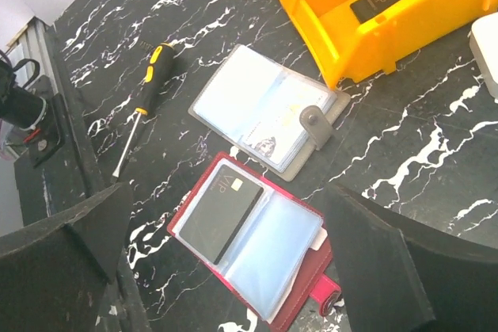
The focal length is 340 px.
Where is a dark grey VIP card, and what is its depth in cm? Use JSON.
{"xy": [229, 199], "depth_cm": 33.8}
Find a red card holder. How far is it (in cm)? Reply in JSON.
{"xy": [313, 284], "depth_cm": 28.0}
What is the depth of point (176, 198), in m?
0.390
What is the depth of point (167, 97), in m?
0.465
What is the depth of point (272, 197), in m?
0.319
